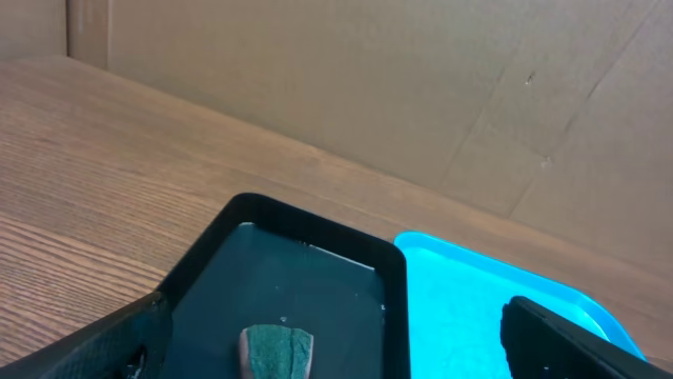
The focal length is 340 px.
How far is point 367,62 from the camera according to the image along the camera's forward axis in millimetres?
547

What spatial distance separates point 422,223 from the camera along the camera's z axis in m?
0.508

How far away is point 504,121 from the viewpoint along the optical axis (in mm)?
561

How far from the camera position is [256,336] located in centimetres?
23.5

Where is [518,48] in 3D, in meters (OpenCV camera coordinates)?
(0.272, -0.213, 0.510)

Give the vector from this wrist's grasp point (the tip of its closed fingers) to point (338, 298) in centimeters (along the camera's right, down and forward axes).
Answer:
(0.1, 6.9, 22.8)

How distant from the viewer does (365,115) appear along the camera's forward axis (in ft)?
1.924

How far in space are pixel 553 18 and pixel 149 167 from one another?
58.5 cm

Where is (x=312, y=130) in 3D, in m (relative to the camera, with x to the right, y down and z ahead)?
(-0.045, -0.107, 0.611)

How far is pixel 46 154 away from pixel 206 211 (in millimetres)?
182

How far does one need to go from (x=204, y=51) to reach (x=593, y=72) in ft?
2.027

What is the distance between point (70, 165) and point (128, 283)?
18.4 cm

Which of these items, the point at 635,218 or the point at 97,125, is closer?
the point at 97,125

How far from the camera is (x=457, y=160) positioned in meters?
0.601

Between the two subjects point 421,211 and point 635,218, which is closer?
point 421,211

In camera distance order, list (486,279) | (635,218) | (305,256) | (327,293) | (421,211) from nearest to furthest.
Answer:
(327,293)
(305,256)
(486,279)
(421,211)
(635,218)

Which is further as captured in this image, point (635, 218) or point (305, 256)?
point (635, 218)

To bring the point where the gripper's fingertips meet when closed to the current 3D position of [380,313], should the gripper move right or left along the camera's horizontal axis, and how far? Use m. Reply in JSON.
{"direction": "right", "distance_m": 0.041}

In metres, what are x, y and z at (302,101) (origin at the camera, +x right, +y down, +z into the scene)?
(-0.062, -0.153, 0.590)

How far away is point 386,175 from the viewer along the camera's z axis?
61.7 cm

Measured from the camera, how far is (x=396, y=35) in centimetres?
52.3

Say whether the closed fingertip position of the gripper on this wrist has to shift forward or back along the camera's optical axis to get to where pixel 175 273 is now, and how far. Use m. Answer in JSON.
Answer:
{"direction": "forward", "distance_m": 0.156}

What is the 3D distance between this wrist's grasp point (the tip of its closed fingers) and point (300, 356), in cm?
16.0

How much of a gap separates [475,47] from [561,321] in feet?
1.736

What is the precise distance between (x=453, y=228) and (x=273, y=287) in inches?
12.73

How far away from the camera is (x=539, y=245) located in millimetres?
578

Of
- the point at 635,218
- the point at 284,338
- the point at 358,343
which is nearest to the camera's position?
the point at 284,338
